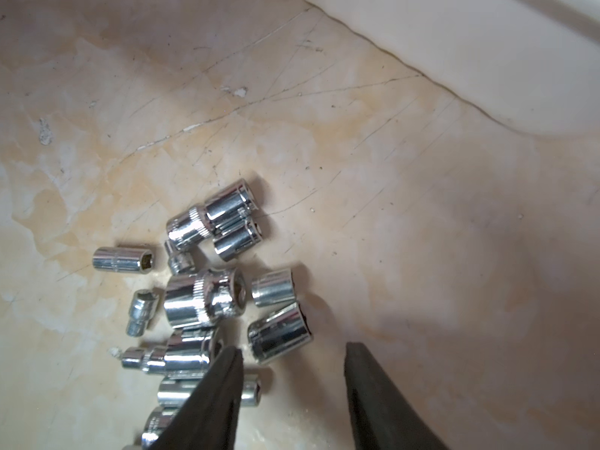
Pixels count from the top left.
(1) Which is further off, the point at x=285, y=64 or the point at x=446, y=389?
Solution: The point at x=285, y=64.
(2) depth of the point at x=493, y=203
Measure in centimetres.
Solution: 12.4cm.
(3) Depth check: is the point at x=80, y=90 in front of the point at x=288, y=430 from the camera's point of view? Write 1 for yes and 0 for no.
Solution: 0
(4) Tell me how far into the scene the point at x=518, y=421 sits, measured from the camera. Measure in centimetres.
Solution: 11.4cm.
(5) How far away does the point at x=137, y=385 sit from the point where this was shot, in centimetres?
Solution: 12.4cm.
